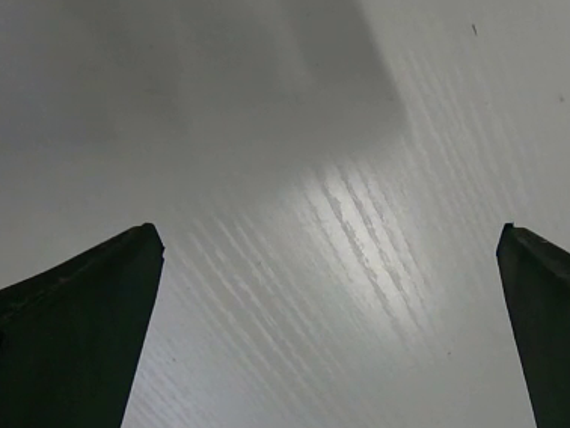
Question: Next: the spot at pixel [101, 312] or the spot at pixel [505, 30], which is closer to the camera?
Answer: the spot at pixel [101, 312]

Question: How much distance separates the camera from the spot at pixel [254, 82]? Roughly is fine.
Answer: 18 centimetres

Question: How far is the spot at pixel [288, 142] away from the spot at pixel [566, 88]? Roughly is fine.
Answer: 10 centimetres

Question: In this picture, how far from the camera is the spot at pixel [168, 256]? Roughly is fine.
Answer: 20 centimetres

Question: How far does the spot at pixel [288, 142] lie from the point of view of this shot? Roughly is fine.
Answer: 19 centimetres

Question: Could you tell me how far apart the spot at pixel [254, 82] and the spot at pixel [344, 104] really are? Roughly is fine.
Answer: 3 centimetres

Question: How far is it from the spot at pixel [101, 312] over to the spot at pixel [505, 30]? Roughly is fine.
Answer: 15 centimetres

